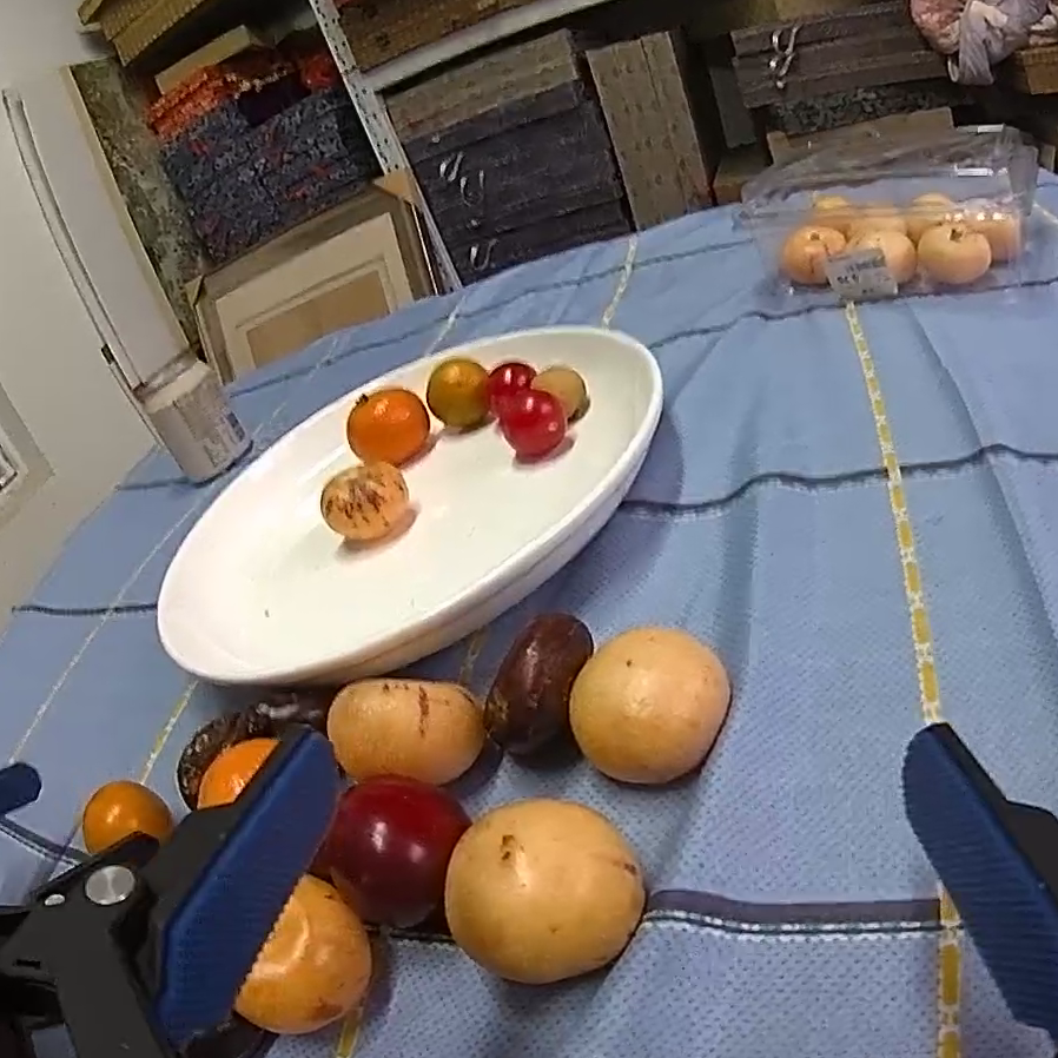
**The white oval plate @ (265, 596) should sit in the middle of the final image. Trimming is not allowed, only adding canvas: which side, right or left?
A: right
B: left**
B

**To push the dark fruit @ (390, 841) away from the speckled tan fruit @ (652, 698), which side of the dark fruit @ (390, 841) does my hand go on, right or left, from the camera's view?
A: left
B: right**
B

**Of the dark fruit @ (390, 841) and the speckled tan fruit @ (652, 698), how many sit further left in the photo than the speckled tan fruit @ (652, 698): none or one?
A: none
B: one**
B

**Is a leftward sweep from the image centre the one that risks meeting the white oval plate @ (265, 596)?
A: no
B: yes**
B

